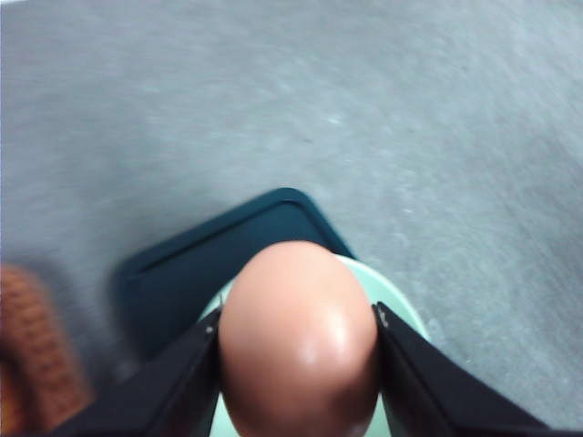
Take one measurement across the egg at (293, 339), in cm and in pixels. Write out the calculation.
Actual span ≈ 4.0 cm
Edge pixels: (219, 339), (376, 339)
Span in pixels = 376 - 219 = 157 px
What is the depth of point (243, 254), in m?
0.32
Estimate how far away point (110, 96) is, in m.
0.38
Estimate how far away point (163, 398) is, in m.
0.08
